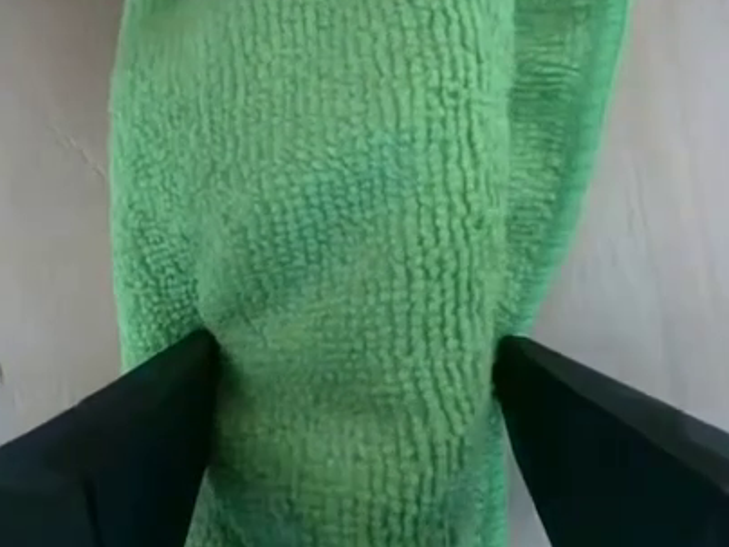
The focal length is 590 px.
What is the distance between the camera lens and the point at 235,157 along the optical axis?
0.097 meters

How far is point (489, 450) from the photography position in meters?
0.101

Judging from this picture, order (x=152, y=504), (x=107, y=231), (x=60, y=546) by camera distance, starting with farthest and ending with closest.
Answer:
1. (x=107, y=231)
2. (x=152, y=504)
3. (x=60, y=546)

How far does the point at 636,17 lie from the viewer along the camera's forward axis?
0.356 feet

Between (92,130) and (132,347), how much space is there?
0.040 metres

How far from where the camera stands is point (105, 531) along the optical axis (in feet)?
0.210

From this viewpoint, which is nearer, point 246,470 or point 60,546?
point 60,546

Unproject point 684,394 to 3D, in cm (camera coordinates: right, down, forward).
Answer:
(5.5, 2.1, 10.7)

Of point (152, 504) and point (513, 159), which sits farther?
point (513, 159)

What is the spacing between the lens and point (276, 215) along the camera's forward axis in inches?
3.69

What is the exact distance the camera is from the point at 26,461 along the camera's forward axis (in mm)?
58

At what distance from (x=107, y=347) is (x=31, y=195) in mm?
31

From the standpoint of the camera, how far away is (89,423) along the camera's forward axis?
6.7 centimetres

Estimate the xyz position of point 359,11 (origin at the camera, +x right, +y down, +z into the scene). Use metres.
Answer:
(-0.001, -0.043, 0.097)

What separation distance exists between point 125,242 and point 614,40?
9.4 centimetres

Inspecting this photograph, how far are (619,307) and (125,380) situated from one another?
3.27 inches

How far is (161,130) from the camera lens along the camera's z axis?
0.329ft

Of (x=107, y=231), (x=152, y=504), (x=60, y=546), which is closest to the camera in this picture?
(x=60, y=546)

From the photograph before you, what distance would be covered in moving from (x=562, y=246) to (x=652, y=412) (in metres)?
0.037

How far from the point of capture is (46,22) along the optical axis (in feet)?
0.327

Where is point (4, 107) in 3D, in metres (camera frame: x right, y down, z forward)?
(-0.065, -0.030, 0.099)

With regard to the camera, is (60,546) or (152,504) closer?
(60,546)

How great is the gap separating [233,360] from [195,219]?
25mm
